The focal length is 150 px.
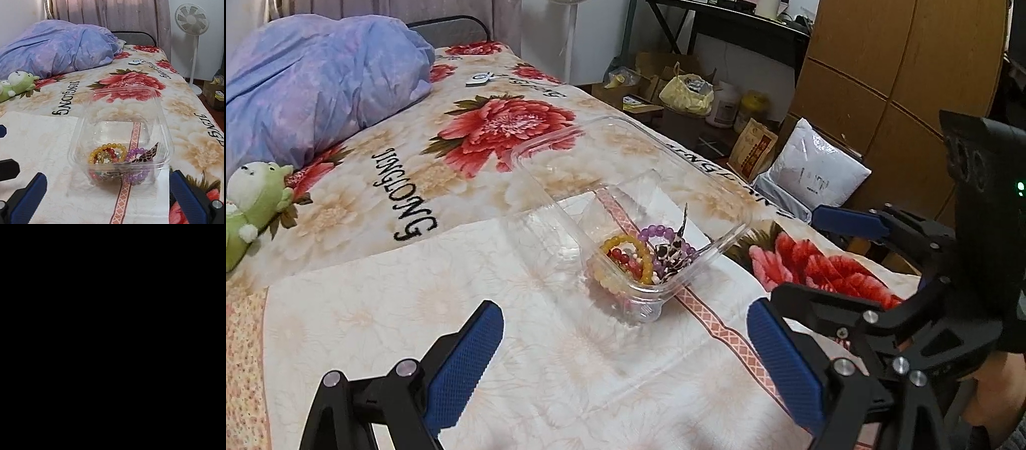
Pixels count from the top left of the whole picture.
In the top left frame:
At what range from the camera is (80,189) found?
22.5 centimetres

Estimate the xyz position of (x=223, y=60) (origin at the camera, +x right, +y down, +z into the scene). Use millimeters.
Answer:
(1228, -625, 1256)

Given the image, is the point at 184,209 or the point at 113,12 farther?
the point at 113,12

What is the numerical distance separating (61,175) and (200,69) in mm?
1812

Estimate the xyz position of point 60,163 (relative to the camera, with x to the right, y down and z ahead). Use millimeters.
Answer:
(-106, 103, 279)

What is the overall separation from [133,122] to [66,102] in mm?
240

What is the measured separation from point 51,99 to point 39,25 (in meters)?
0.799

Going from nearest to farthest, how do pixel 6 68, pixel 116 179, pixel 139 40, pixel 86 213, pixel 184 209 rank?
pixel 184 209 → pixel 86 213 → pixel 116 179 → pixel 6 68 → pixel 139 40

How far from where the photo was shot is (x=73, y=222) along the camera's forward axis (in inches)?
6.70

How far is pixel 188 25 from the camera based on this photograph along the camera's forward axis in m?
1.114

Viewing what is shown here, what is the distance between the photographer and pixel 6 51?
2.182ft

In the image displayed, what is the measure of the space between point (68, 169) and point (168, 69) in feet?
2.623

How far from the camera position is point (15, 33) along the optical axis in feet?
3.045

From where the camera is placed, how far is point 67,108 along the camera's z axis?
446 millimetres

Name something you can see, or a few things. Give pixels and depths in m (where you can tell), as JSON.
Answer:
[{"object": "fan", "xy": [192, 21], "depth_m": 1.044}, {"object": "purple bead bracelet", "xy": [134, 152]}, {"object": "purple duvet", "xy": [54, 51], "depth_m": 0.719}, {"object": "green plush toy", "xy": [13, 85], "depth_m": 0.568}, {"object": "clear plastic clamshell box", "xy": [159, 167]}, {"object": "yellow bead bracelet", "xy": [105, 148]}]

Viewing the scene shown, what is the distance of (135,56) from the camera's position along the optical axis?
101.2cm

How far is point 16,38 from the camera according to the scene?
30.62 inches

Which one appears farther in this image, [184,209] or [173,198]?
[173,198]
